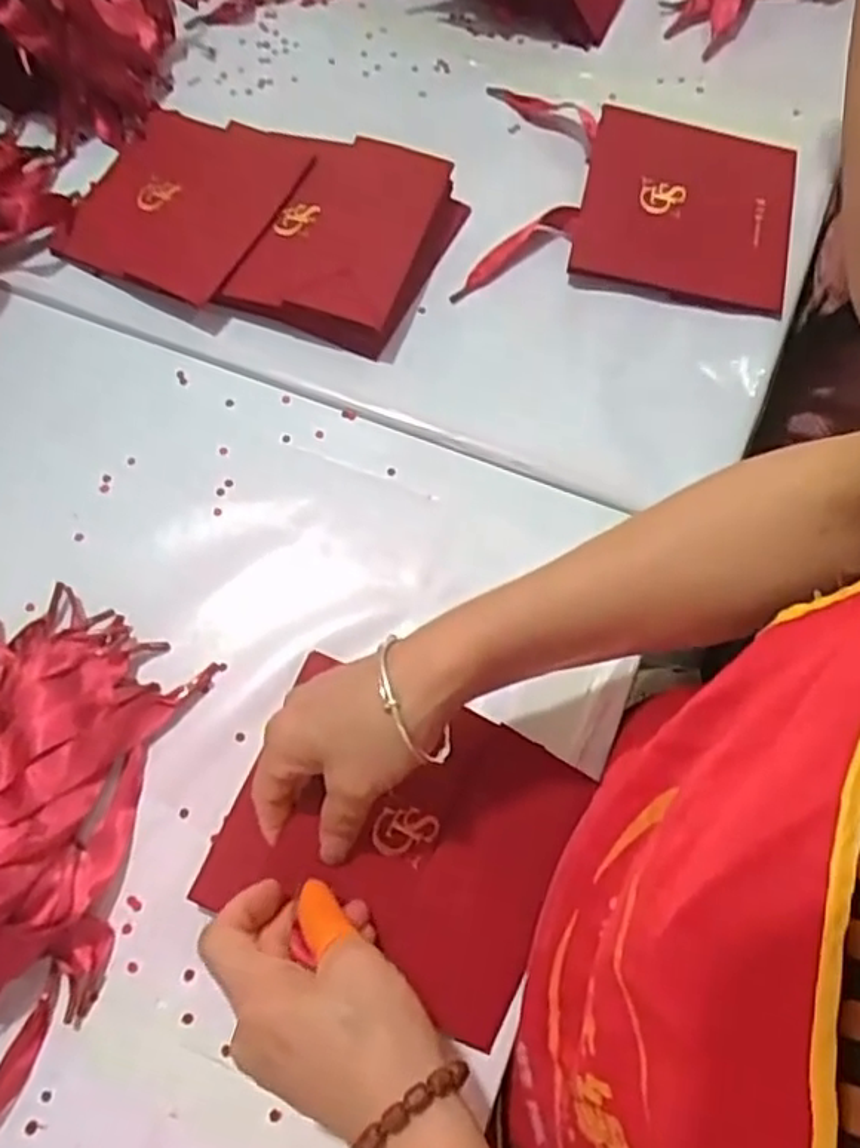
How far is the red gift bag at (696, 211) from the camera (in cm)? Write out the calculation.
Edge pixels: (584, 188), (789, 238)
Physical size ≈ 14.2 cm
Size in the image = sqrt((789 - 584)^2 + (238 - 188)^2) = 211 px
Focal length ≈ 830 px
Depth = focal length * physical size / size in the image = 830 * 14.2 / 211 = 55.9 cm
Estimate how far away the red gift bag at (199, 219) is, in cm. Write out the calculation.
Edge pixels: (52, 249), (313, 151)
Physical size ≈ 18.9 cm
Size in the image = sqrt((313 - 52)^2 + (249 - 151)^2) = 279 px
Depth = focal length * physical size / size in the image = 830 * 18.9 / 279 = 56.2 cm
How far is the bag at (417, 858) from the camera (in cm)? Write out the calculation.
Edge pixels: (237, 794), (530, 948)
Physical size ≈ 16.2 cm
Size in the image = sqrt((530 - 237)^2 + (948 - 794)^2) = 331 px
Depth = focal length * physical size / size in the image = 830 * 16.2 / 331 = 40.6 cm
